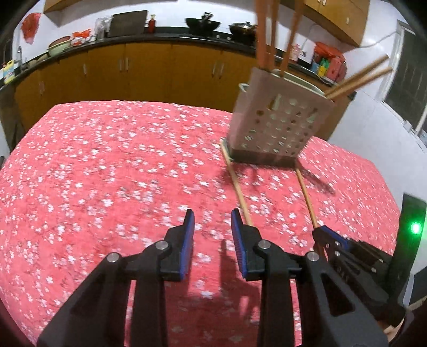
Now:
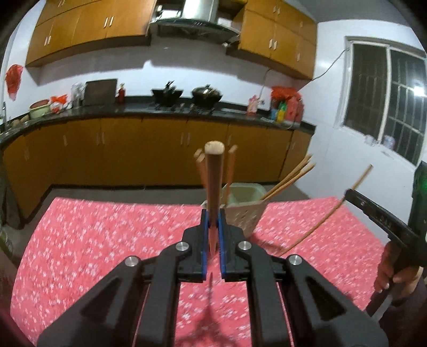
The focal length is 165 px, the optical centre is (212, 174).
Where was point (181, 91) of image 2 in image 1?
[218, 22]
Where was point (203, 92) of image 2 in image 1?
[243, 27]
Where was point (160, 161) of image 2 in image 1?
[187, 90]
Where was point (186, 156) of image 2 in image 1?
[218, 88]
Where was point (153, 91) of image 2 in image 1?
[186, 20]
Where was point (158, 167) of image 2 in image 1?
[184, 96]
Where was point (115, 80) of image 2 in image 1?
[145, 11]
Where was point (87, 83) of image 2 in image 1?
[113, 15]
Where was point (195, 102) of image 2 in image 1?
[233, 37]
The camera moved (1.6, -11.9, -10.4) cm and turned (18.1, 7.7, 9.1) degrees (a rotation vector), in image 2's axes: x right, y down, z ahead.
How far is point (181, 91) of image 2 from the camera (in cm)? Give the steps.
Same point in image 1: (218, 22)
Lens distortion: too large to triangulate
Estimated depth ≈ 136.7 cm
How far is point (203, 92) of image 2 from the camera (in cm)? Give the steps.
Same point in image 1: (243, 27)
Lens distortion: too large to triangulate
Estimated depth ≈ 141.6 cm
